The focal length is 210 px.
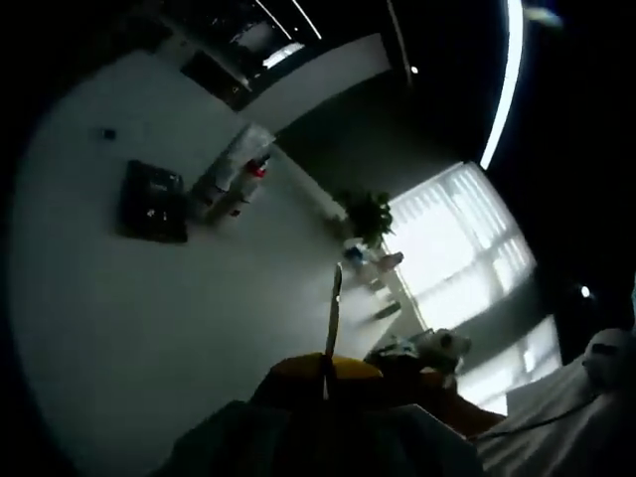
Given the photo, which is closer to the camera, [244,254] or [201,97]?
[244,254]

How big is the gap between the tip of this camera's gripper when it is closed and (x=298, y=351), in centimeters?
28.9

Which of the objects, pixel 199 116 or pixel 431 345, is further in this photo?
pixel 199 116

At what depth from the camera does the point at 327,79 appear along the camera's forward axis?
5.966 ft

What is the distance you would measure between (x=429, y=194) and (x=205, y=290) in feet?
8.242

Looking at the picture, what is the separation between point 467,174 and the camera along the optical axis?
200.9cm

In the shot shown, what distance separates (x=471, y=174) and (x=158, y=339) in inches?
113.86

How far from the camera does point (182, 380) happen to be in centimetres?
16.3

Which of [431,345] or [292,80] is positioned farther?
[292,80]

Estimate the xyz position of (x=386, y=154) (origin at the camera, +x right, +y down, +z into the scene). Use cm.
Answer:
(74.0, -129.5, 235.2)

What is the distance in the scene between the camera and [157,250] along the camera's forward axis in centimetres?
21.5

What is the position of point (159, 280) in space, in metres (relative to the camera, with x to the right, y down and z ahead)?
(-0.210, 0.029, 0.202)

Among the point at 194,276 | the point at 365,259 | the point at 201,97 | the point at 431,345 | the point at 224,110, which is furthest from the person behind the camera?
the point at 365,259

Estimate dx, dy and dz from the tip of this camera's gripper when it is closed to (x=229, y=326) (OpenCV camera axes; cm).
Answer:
(-13.9, 4.9, 14.6)

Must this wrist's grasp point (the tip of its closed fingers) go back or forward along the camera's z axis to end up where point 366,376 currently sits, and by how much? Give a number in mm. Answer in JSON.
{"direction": "back", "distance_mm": 40}

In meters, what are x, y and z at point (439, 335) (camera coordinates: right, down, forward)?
(0.202, 0.139, 0.321)

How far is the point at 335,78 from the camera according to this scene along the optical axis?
1828 millimetres

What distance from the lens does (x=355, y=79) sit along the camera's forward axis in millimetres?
1907

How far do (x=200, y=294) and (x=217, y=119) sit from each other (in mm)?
670

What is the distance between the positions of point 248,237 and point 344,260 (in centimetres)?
66.0

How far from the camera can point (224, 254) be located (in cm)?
33.8

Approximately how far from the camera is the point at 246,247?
408 millimetres

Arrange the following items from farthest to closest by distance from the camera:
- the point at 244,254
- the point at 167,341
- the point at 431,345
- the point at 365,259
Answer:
the point at 365,259 > the point at 244,254 > the point at 431,345 > the point at 167,341

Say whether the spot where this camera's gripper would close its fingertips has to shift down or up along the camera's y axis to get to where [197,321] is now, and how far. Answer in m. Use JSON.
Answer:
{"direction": "down", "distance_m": 0.032}

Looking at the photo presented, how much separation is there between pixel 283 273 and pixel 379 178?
2282mm

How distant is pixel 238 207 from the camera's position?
1.097 feet

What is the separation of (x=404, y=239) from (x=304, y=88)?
7.017ft
